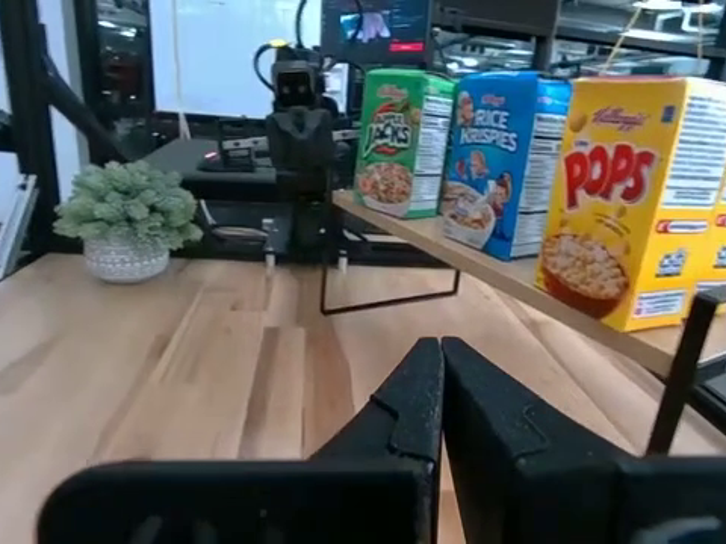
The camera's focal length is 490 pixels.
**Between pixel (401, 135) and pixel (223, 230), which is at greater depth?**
Pixel (223, 230).

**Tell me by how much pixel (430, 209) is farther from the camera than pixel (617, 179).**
21.7 cm.

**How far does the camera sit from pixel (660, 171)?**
21.0 cm.

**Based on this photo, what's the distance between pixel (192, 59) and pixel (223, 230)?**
196.1 cm.

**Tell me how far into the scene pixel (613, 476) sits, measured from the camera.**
3.6 cm.

